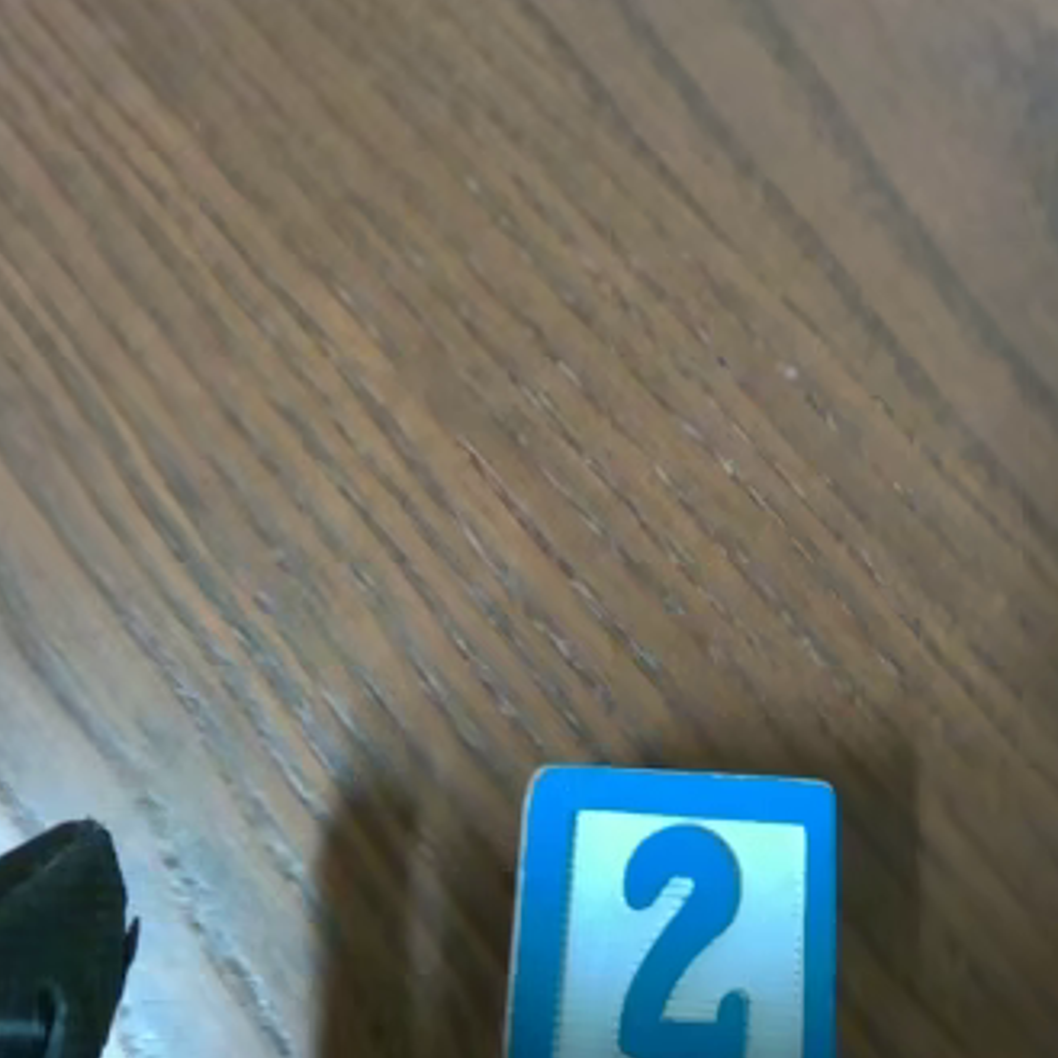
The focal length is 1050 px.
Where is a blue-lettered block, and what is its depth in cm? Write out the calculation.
Position in the image: (680, 863)
Opposite edges: (517, 933), (835, 938)
Span in the image = sqrt((835 - 517)^2 + (938 - 933)^2) = 318 px
Actual span ≈ 2.9 cm
Depth = focal length * actual span / span in the image = 1050 * 2.9 / 318 = 9.6 cm
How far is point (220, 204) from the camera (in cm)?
15.1
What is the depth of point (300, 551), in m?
0.136
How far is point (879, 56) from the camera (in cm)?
16.5
